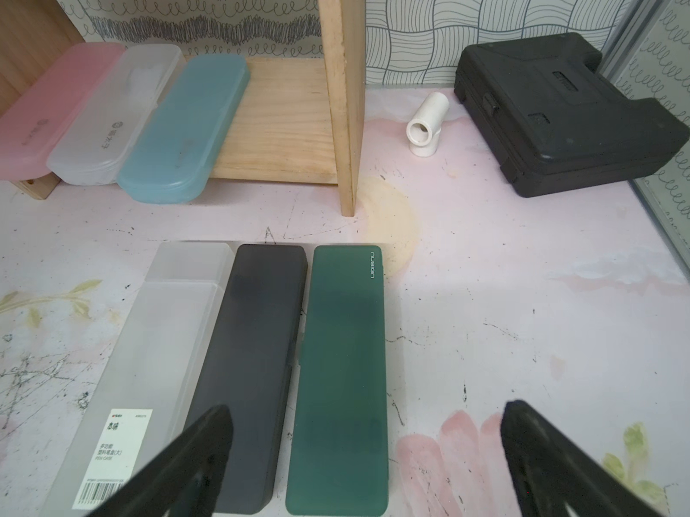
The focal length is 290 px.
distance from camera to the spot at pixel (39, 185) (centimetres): 37.9
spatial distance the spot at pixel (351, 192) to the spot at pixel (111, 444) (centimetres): 27.8
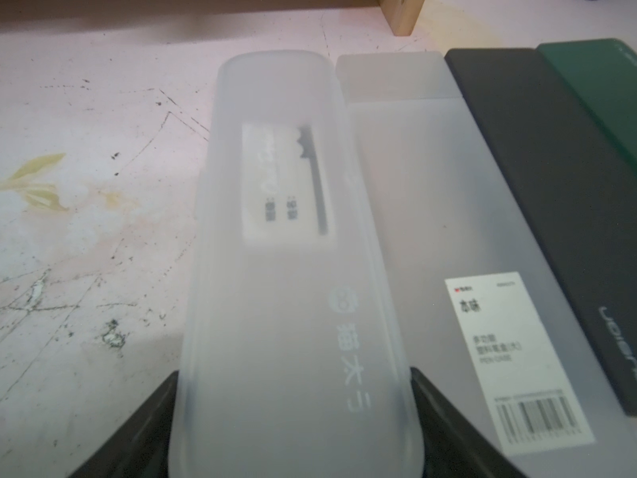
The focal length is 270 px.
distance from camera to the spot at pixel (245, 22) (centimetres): 21.9
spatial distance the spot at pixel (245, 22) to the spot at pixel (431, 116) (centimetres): 17.6
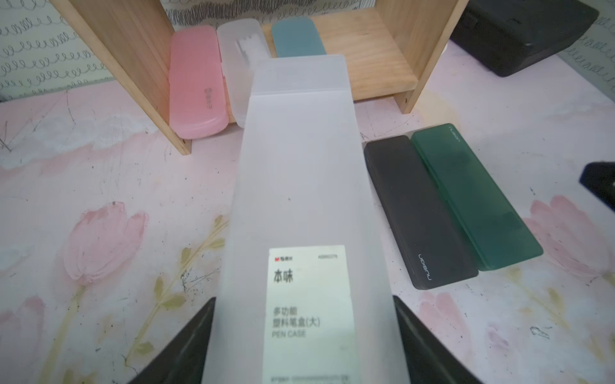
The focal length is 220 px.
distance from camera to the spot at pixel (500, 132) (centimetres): 35.9
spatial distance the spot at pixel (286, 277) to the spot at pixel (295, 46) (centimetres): 34.7
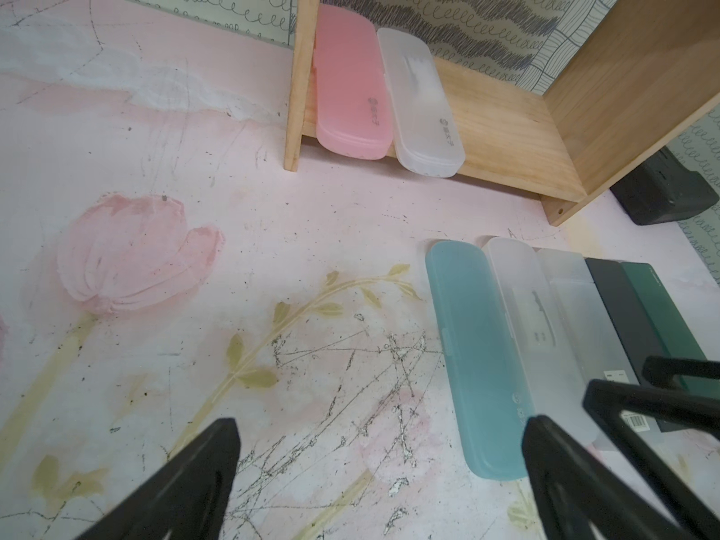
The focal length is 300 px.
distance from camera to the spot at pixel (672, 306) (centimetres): 39.3
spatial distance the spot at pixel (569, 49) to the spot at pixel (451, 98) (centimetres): 31.5
